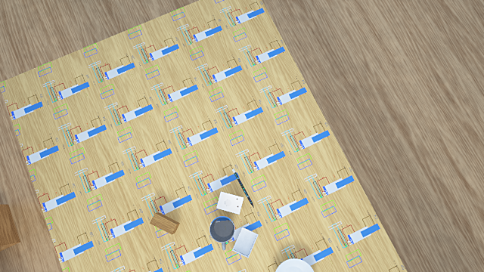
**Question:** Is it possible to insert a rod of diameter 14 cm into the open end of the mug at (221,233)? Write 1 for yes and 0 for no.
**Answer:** 0

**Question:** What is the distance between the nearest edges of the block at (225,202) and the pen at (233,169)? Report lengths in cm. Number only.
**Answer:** 1

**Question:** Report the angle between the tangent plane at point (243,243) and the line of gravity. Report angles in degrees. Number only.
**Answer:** 90

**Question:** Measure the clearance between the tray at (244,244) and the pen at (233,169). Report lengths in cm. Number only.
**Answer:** 7

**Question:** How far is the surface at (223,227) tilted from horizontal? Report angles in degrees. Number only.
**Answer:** 0

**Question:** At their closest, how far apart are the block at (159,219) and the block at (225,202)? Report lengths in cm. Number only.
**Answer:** 13

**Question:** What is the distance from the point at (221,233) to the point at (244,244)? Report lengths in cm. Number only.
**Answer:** 8

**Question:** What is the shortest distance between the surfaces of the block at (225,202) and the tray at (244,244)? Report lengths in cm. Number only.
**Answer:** 4

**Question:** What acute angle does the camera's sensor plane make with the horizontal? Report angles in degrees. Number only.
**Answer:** 11

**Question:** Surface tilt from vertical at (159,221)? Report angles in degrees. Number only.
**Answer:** 89

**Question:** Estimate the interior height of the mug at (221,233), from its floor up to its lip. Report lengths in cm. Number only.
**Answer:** 9

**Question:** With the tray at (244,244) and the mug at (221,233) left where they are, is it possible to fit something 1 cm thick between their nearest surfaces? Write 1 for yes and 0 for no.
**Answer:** 1

